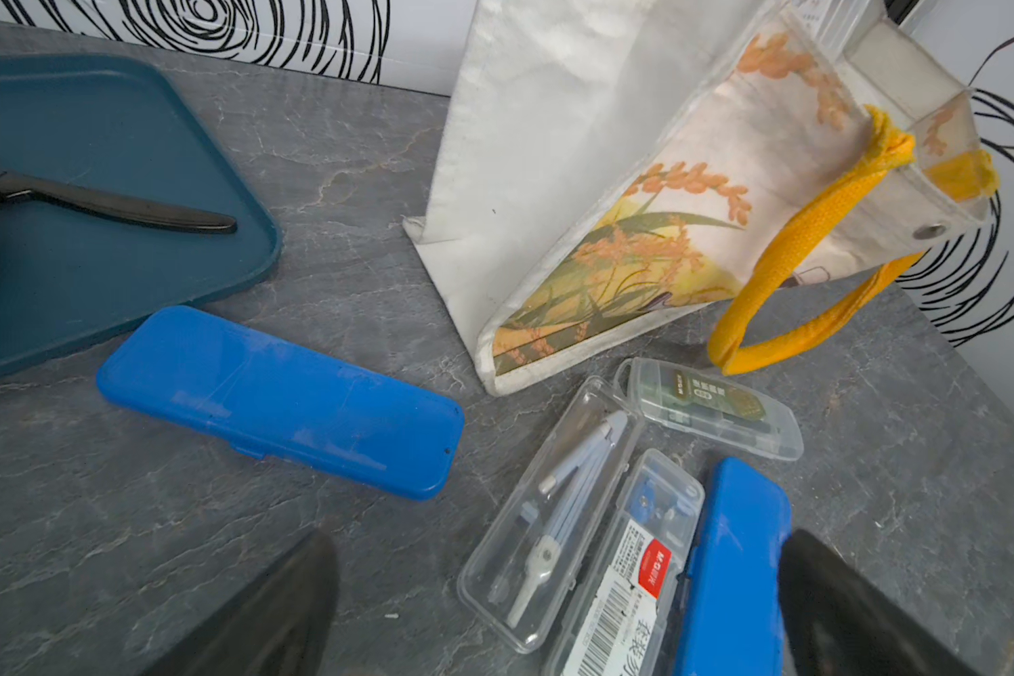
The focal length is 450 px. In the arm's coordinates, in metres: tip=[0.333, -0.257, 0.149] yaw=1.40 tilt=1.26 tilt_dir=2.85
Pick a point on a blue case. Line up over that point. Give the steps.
Blue case: at (731, 580)
Where the gripper would land: (437, 651)
Offset right in the image ~ 0.147 m
Offset up in the image ~ 0.032 m
Image right, in the arm's axes = (cos(yaw), sin(yaw)) = (cos(1.40), sin(1.40)) = (0.170, 0.985)
Image up, in the arm's axes = (-sin(yaw), cos(yaw)) = (-0.985, 0.170)
Move = offset right * image right + offset up * image up = 0.147 * (0.170, 0.985) + 0.032 * (-0.985, 0.170) = (-0.007, 0.150) m
Target = tip + move = (0.333, -0.257) + (-0.007, 0.150) = (0.326, -0.107) m
Length of the move = sqrt((-0.007)**2 + 0.150**2) = 0.150 m
Lined up before the move (within 0.02 m)? 0.150 >= 0.02, so no
